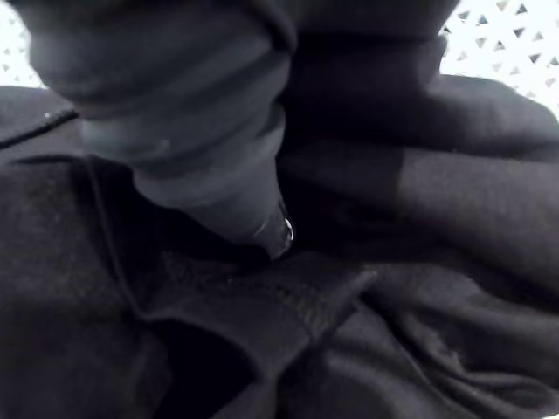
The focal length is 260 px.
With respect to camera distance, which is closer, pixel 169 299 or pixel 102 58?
pixel 102 58

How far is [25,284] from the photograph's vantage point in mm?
82

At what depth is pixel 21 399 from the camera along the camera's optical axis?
64mm

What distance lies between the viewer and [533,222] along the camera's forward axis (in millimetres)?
86

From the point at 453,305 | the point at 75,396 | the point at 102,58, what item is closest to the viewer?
the point at 102,58

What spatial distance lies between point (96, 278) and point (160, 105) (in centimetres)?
6.3

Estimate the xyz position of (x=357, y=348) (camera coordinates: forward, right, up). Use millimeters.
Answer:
(92, 30, -45)

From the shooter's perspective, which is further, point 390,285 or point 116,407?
point 390,285

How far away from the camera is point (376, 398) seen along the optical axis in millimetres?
87

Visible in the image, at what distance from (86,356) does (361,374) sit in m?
0.087

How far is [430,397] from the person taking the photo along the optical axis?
0.089 metres

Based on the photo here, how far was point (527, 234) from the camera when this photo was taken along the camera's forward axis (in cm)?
8.6

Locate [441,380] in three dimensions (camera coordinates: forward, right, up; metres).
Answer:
(0.093, 0.060, -0.057)

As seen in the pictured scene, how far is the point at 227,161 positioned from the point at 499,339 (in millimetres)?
110

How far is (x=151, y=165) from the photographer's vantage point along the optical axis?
0.238 ft

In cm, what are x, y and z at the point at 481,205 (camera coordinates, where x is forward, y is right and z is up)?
(8.8, 7.0, 0.5)

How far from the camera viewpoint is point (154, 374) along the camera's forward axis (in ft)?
0.275

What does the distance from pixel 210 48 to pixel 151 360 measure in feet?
0.295

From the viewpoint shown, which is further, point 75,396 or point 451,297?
point 451,297

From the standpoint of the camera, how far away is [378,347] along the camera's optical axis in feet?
0.301

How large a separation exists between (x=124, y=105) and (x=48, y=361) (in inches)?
2.93

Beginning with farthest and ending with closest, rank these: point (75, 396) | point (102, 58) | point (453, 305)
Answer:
point (453, 305) → point (75, 396) → point (102, 58)
